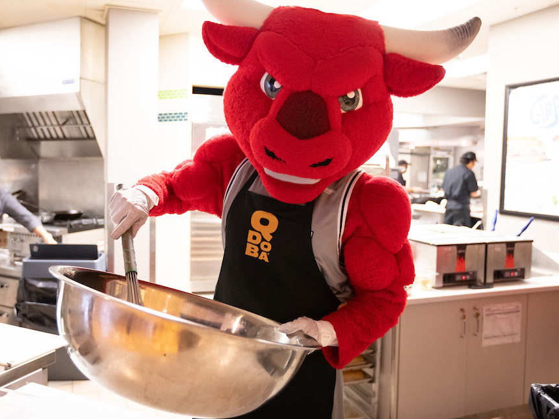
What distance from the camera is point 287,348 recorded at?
0.72 metres

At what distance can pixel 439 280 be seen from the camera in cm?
271

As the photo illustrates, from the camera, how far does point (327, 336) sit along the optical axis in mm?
984

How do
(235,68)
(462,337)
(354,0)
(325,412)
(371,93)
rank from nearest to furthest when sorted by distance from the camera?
(371,93)
(325,412)
(462,337)
(354,0)
(235,68)

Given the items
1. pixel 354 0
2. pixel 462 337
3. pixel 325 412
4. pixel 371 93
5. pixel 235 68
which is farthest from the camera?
pixel 235 68

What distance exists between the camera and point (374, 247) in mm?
1085

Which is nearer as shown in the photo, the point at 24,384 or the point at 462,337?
the point at 24,384

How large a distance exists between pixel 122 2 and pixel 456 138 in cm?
725

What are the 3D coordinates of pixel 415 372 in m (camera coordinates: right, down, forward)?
(0.72, 0.86, 2.55)

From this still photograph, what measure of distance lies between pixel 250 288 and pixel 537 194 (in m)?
3.35

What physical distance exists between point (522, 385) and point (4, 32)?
4.91 meters

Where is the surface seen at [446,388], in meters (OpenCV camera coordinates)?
(0.91, 0.98, 2.66)

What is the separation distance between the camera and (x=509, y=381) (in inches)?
112

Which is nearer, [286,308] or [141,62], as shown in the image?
[286,308]

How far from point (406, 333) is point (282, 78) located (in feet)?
6.22

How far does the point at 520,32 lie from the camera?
12.8ft

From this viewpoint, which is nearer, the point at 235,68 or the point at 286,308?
the point at 286,308

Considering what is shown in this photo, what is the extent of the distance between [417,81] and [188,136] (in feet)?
11.7

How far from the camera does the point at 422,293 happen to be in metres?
2.60

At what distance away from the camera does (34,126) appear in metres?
4.75

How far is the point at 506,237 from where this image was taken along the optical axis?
3.05 m

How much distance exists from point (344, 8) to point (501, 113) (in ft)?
5.31

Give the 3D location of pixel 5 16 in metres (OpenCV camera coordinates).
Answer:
(-2.33, -1.65, 3.68)
